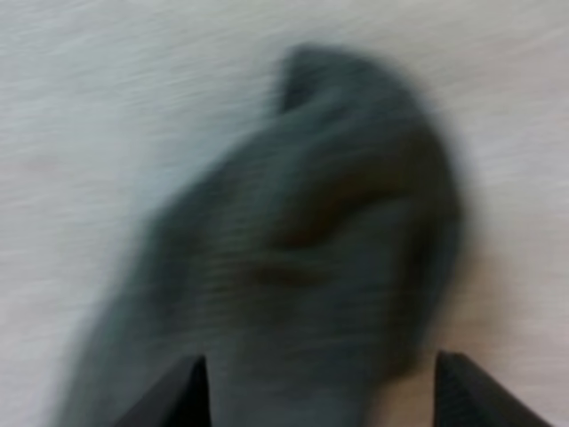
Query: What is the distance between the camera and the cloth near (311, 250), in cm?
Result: About 16.0 cm from the camera.
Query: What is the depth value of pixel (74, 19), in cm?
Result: It's about 26.3 cm away.
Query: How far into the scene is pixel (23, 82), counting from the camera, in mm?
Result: Its depth is about 256 mm.
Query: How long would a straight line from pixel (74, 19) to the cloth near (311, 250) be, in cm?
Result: Estimated: 18.4 cm.
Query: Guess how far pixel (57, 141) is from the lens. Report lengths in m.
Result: Maybe 0.257 m.
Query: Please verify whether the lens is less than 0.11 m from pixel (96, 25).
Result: No.
